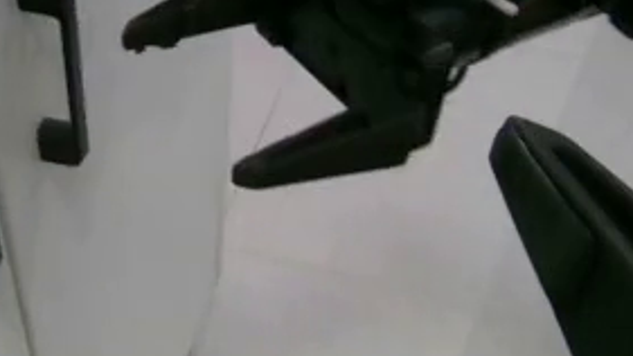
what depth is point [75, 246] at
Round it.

It's about 43 cm away.

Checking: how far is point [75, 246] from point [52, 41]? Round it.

Around 14 cm.

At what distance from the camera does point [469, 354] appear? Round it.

Around 101 cm.

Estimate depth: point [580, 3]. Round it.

37 cm, roughly.

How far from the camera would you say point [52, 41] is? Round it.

Roughly 34 cm.

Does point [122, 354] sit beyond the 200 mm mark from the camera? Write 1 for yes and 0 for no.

1

